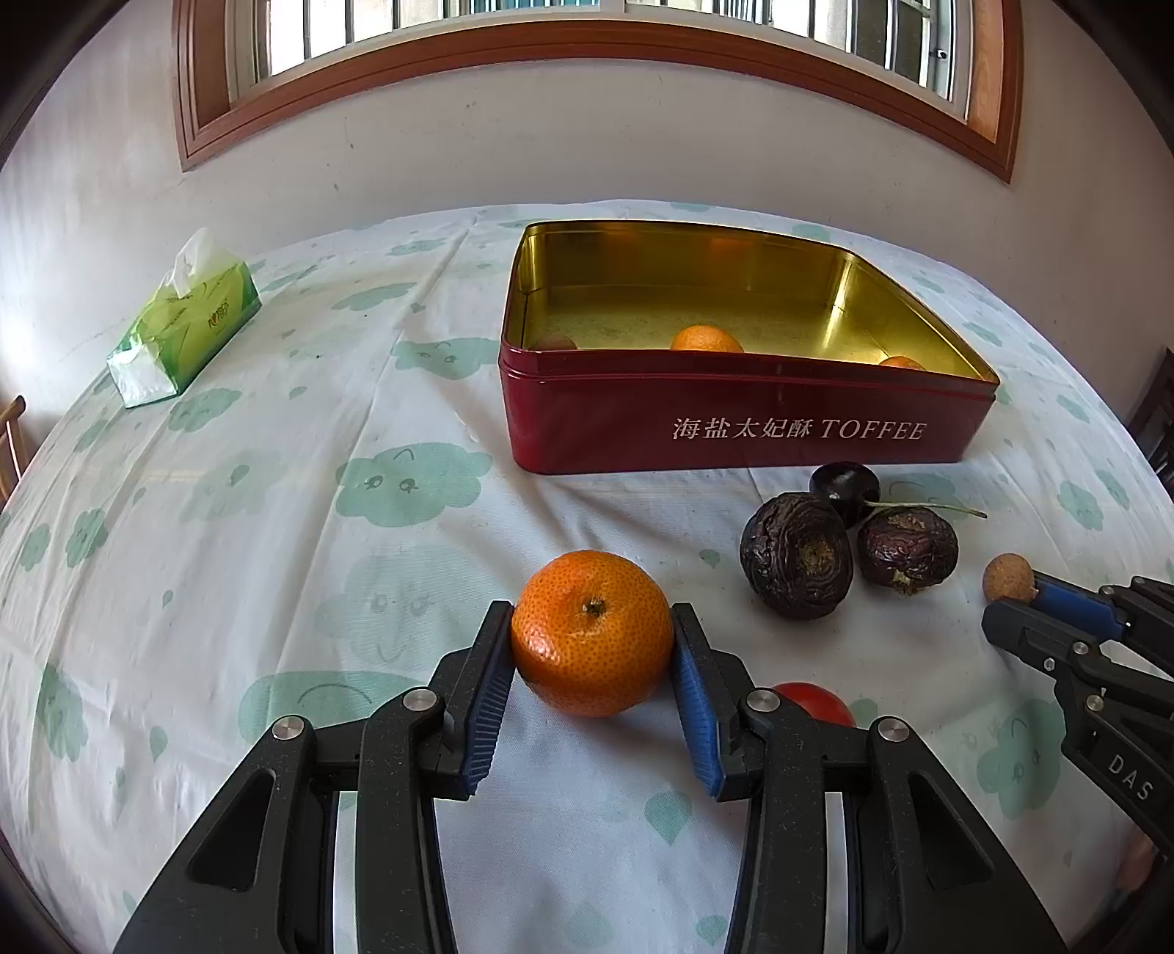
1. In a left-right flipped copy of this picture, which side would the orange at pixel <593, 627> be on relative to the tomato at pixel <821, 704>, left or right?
Right
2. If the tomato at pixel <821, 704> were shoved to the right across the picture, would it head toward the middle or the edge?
The edge
